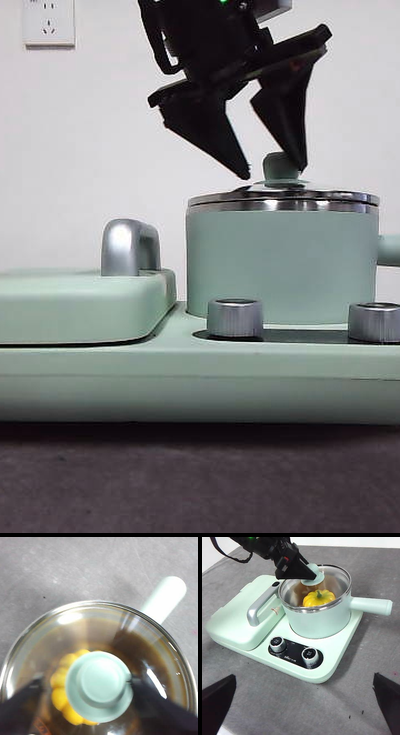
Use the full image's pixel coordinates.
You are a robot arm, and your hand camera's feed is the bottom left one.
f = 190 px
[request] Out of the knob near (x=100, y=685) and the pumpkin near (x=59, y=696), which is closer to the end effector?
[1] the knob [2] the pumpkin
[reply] [1]
